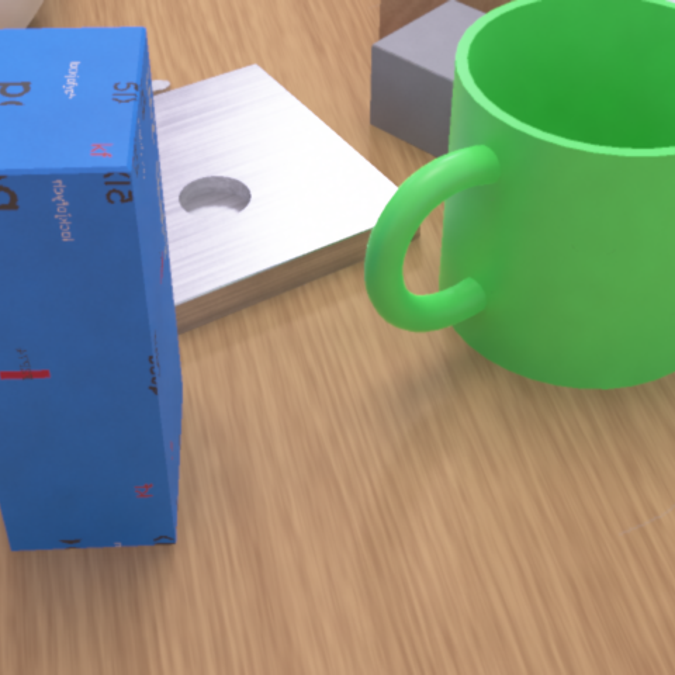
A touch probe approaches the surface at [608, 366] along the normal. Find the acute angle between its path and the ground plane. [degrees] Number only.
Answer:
0
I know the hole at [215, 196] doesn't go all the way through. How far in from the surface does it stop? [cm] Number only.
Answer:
0.6
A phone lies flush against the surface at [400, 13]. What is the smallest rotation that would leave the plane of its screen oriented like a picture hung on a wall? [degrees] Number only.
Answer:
0
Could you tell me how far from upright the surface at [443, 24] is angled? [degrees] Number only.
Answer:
90
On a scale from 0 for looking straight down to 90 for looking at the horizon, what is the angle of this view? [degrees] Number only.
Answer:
48
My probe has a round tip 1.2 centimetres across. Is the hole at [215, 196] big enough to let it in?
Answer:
yes
